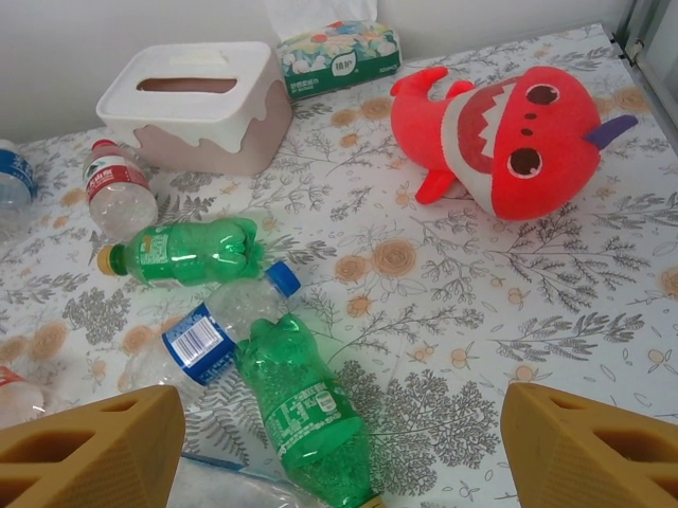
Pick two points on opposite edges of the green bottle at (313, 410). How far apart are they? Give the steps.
Physical size ≈ 5.7 cm
Edge pixels: (267, 434), (345, 395)
Size in the image = √((345 − 267)² + (434 − 395)²) = 87 px
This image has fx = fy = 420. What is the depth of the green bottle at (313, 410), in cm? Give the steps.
Depth = focal length × physical size ÷ size in the image = 420 × 5.7 ÷ 87 = 27.5 cm
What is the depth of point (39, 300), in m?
0.453
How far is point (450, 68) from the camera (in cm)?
49.2
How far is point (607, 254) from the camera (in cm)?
33.7
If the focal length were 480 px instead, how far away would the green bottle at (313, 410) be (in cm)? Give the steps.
Depth = focal length × physical size ÷ size in the image = 480 × 5.7 ÷ 87 = 31.4 cm
